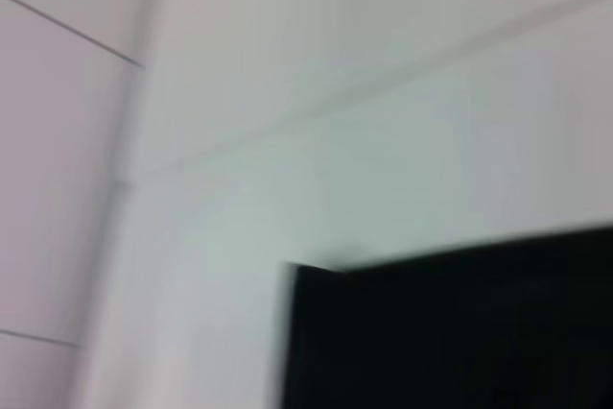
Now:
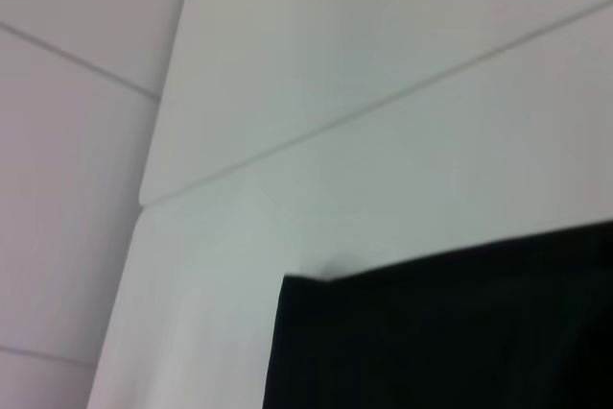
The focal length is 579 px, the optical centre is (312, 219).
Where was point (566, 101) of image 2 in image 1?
[577, 84]
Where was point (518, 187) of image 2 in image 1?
[523, 172]
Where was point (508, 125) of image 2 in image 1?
[514, 106]
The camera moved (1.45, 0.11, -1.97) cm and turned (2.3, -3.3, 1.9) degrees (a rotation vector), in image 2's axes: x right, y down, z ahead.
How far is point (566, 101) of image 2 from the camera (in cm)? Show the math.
Same point in image 1: (577, 84)
Lens distortion: small
With the camera's turn undone = (577, 84) rotated by (-2.3, 3.3, -1.9) degrees = (611, 95)
Disparity in x = 611 − 566 = 45 px
Pixels from centre = 611 − 312 = 299 px
Depth = (focal length × move right − pixels from centre × move ahead) ÷ disparity = (579 × 1.45 − 299 × (-1.97)) ÷ 45 = (839.55 − (-589.03)) ÷ 45 = 1428.58 ÷ 45 = 31.7 cm
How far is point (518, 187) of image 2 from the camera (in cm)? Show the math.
Same point in image 1: (523, 172)
Lens distortion: small
With the camera's turn undone = (523, 172) rotated by (-2.3, 3.3, -1.9) degrees = (560, 187)
Disparity in x = 560 − 518 = 42 px
Pixels from centre = 560 − 312 = 248 px
Depth = (focal length × move right − pixels from centre × move ahead) ÷ disparity = (579 × 1.45 − 248 × (-1.97)) ÷ 42 = (839.55 − (-488.56)) ÷ 42 = 1328.11 ÷ 42 = 31.6 cm
